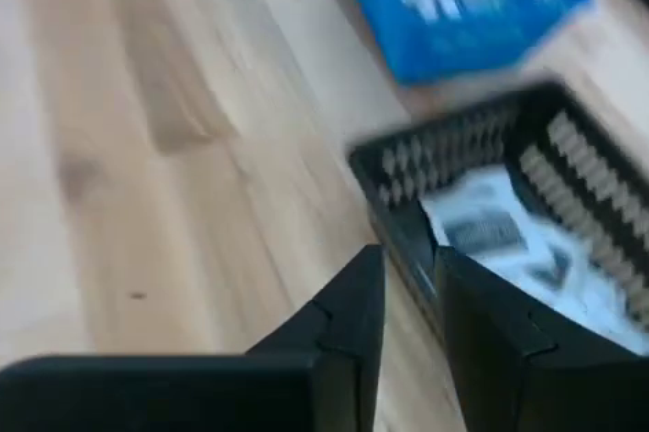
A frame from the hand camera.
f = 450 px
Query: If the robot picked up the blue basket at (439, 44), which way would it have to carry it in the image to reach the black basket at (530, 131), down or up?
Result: down
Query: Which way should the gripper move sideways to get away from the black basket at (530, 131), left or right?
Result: left
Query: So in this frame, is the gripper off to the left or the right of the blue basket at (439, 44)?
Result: left
